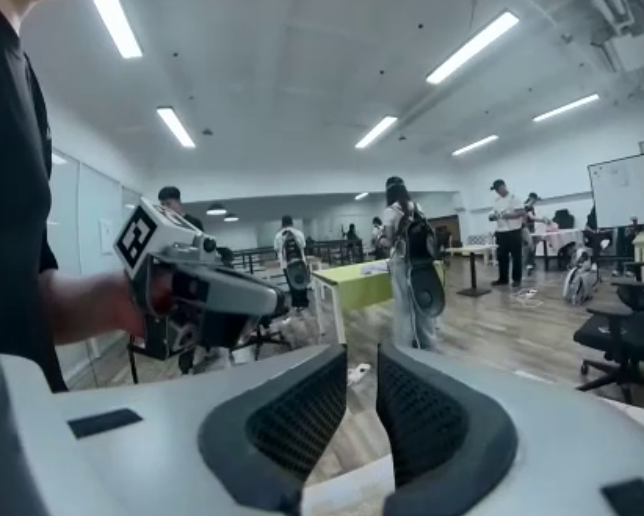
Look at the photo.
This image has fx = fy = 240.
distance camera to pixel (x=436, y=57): 2.46 m
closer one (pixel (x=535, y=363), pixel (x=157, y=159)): pixel (x=535, y=363)
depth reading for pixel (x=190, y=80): 2.86 m
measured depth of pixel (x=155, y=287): 0.23 m
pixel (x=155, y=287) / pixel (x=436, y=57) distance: 4.08 m
